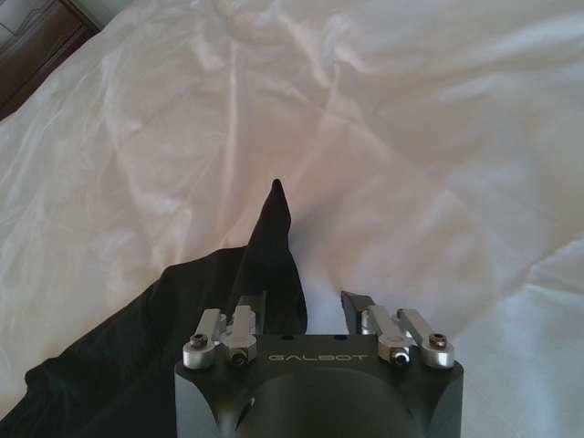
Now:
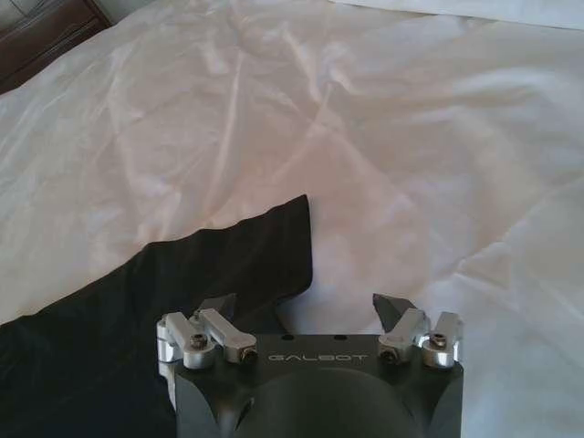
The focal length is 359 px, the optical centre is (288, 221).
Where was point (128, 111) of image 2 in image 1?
[125, 123]
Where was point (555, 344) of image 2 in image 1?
out of view
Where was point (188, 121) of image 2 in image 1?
[188, 127]
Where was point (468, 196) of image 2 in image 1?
[528, 185]
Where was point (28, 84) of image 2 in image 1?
[25, 106]
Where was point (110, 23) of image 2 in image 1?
[98, 28]
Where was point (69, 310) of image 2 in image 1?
[93, 351]
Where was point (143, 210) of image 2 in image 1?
[155, 231]
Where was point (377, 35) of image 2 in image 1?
[383, 0]
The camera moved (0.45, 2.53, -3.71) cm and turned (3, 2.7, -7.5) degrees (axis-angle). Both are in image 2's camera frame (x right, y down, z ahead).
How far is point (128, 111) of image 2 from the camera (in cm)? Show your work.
Same point in image 1: (125, 123)
Lens distortion: small
Without the rotation = (125, 123) rotated by (-3, -2.7, 7.5) degrees = (120, 119)
Shift in x = 120 − 128 = -8 px, too small to triangulate
Depth by eye ≈ 62.8 cm
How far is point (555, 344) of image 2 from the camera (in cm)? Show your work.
Same point in image 1: out of view, so can't triangulate
Depth by eye ≈ 18.3 cm
